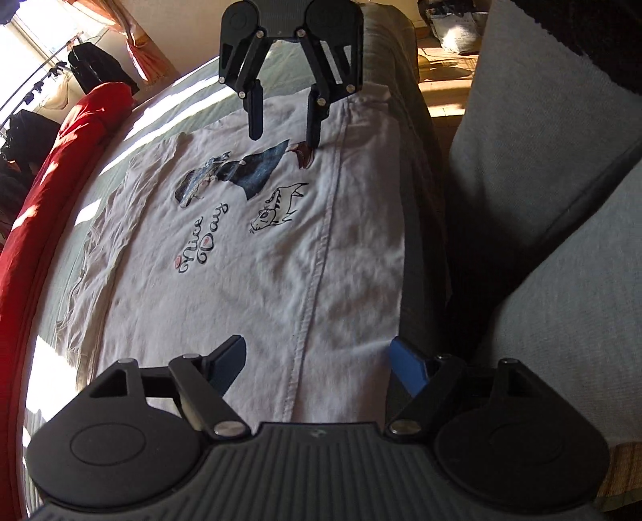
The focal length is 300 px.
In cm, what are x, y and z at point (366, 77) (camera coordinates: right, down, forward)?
(5.8, -23.4, 30.6)

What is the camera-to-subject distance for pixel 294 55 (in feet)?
1.347

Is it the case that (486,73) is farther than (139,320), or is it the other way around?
(139,320)

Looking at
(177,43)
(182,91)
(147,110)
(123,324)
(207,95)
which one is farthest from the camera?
(177,43)

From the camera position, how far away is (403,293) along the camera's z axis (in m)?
0.179

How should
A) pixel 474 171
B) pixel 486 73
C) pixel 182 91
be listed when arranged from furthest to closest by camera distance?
pixel 182 91
pixel 474 171
pixel 486 73

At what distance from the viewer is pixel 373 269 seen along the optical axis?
18.6cm

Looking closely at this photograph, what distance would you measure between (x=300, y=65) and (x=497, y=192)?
34.0 cm

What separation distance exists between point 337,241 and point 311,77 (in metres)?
0.276

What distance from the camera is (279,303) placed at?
0.197 m

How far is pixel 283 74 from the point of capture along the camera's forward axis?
14.98 inches

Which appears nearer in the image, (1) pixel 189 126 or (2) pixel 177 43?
(1) pixel 189 126

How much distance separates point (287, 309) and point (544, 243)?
0.221 meters

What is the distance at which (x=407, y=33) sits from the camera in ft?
1.761

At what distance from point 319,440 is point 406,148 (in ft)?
0.871

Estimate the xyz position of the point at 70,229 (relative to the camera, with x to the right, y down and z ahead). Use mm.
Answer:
(-625, -103, 560)

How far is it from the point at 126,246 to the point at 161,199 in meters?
0.075

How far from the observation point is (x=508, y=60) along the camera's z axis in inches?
5.78

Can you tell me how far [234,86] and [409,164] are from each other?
181 mm

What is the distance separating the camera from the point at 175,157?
375mm

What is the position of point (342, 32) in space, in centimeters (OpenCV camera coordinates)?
(1.8, -17.4, 16.7)

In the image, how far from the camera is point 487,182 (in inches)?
9.04

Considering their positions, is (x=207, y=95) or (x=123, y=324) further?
(x=207, y=95)
